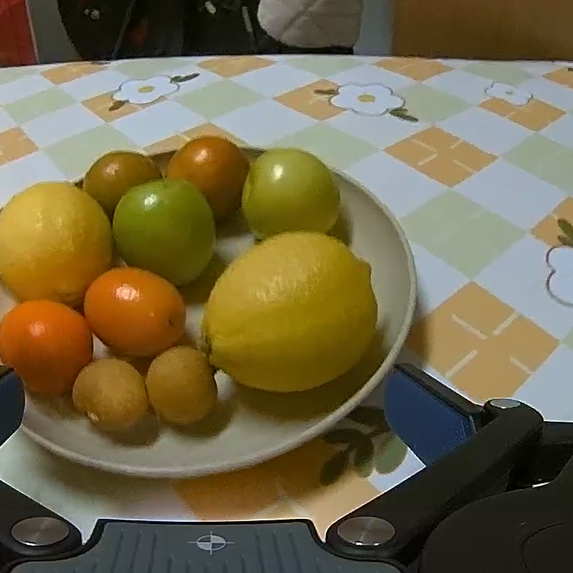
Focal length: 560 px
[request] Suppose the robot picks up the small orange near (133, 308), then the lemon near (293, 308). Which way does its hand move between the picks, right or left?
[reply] right
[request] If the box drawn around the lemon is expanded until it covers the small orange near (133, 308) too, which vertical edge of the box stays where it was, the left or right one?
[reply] right
